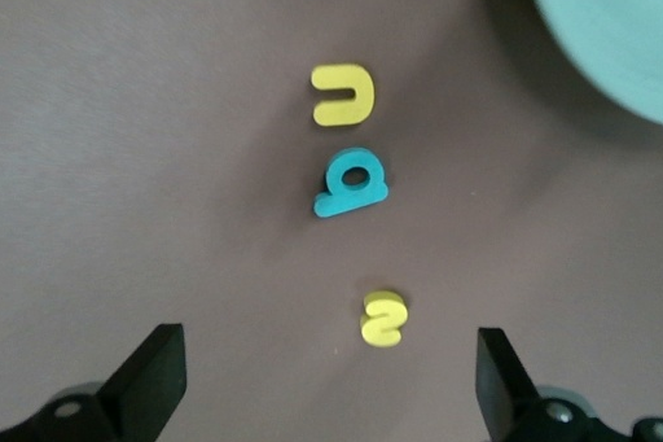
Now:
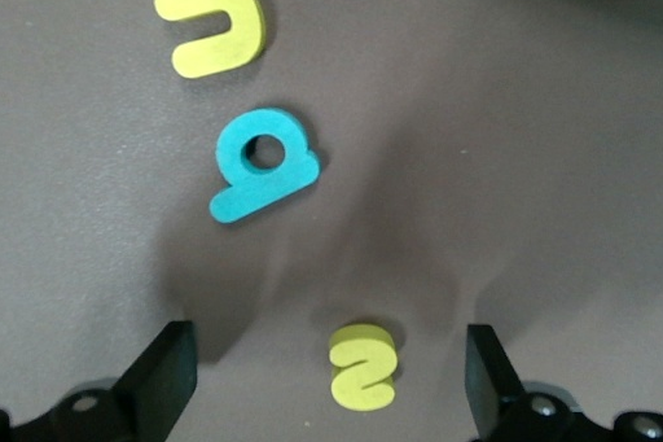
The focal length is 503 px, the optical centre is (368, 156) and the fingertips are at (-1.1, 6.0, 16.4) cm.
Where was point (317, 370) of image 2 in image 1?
[352, 316]
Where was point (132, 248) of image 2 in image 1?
[255, 219]
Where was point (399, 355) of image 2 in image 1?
[409, 314]
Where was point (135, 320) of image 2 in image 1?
[243, 266]
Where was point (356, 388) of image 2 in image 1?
[377, 331]
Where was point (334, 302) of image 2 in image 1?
[373, 274]
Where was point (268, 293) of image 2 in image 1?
[332, 262]
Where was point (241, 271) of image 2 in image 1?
[320, 246]
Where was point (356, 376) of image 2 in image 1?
[379, 323]
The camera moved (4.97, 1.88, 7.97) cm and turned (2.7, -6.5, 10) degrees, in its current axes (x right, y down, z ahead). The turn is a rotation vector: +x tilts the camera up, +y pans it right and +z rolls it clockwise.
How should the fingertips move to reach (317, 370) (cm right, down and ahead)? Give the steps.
Same point in image 1: (352, 316)
Lens distortion: small
Without the rotation = (352, 316) rotated by (-2.7, 6.5, -10) degrees = (440, 339)
Disparity in x = 440 - 317 = 123 px
Pixels from centre = 440 - 368 = 72 px
Depth = (focal length * move right - pixels from centre * move ahead) / disparity = (503 * 4.97 - 72 * 7.97) / 123 = (2499.91 - 573.84) / 123 = 1926.07 / 123 = 15.7 cm
Right of the camera = (x - centre x) * depth / focal length = (317 - 368) * 15.7 / 503 = -1.6 cm
Down from the camera = (y - centre y) * depth / focal length = (370 - 156) * 15.7 / 503 = 6.7 cm
Offset = (right, down, depth) - fingertips = (-1.6, 6.7, 15.7) - (-1.1, 6.0, 16.4) = (-0.5, 0.7, -0.7) cm
Is that point where the fingertips would close? yes
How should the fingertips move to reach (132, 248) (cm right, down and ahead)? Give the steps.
Same point in image 1: (255, 219)
Lens distortion: small
Without the rotation = (255, 219) rotated by (-2.7, 6.5, -10) degrees = (327, 255)
Disparity in x = 327 - 132 = 195 px
Pixels from centre = 327 - 368 = -41 px
Depth = (focal length * move right - pixels from centre * move ahead) / disparity = (503 * 4.97 - (-41) * 7.97) / 195 = (2499.91 - (-326.77)) / 195 = 2826.68 / 195 = 14.5 cm
Right of the camera = (x - centre x) * depth / focal length = (132 - 368) * 14.5 / 503 = -6.8 cm
Down from the camera = (y - centre y) * depth / focal length = (248 - 156) * 14.5 / 503 = 2.7 cm
Offset = (right, down, depth) - fingertips = (-6.8, 2.7, 14.5) - (-1.1, 6.0, 16.4) = (-5.7, -3.3, -1.9) cm
Is that point where the fingertips would close? no
